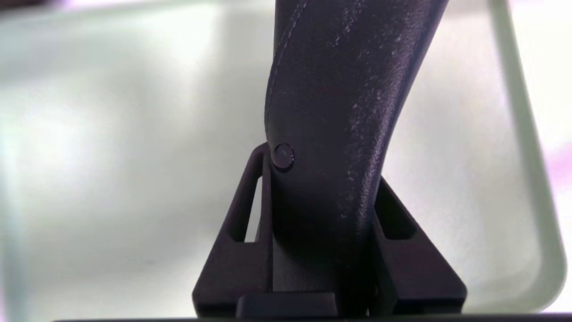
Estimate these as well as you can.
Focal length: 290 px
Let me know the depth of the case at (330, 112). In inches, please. approximately 3.1 in
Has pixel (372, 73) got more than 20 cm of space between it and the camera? nope
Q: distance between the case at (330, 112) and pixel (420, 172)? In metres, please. approximately 0.167 m
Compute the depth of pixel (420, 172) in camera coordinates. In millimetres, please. approximately 217 mm
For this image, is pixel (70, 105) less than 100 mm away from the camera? nope
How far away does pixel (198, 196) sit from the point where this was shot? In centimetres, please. approximately 20.6 cm
